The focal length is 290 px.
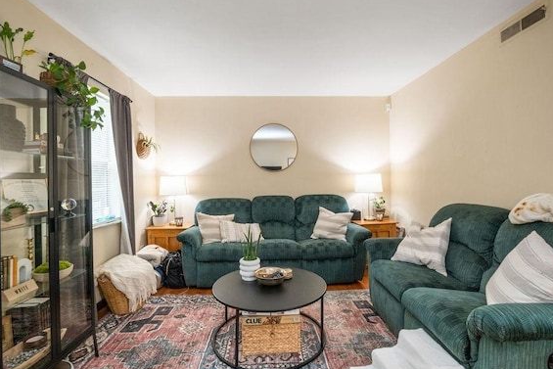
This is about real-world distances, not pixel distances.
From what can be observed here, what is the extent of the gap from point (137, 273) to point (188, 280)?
649 mm

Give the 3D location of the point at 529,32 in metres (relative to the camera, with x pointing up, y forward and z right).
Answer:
(1.12, 2.07, 1.86)

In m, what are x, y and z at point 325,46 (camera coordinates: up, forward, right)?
(1.30, 2.66, 0.46)

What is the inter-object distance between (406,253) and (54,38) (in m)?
3.40

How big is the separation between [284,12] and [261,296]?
2.07 m

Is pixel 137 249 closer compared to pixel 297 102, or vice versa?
pixel 137 249

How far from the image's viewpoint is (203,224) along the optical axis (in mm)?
3527

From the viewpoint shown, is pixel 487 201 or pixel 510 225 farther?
pixel 487 201

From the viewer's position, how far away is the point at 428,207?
3365 millimetres

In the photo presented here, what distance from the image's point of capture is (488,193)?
2483 millimetres

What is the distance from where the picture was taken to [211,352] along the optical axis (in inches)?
81.7

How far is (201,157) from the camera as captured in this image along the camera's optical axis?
4.22 meters

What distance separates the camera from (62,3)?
202cm

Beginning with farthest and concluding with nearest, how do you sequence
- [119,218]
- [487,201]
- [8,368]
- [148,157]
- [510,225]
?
[148,157], [119,218], [487,201], [510,225], [8,368]

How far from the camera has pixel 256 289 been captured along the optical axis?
211 centimetres

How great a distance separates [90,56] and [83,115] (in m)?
1.07

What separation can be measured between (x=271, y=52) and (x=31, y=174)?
2.15 meters

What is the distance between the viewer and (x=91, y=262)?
2.14m

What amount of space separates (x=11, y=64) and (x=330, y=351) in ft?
8.60

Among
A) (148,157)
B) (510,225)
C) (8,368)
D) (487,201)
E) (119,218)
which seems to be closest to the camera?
(8,368)

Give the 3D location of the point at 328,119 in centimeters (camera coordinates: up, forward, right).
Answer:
(97, 427, 78)

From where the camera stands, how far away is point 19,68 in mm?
1576

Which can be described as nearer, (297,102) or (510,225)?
(510,225)
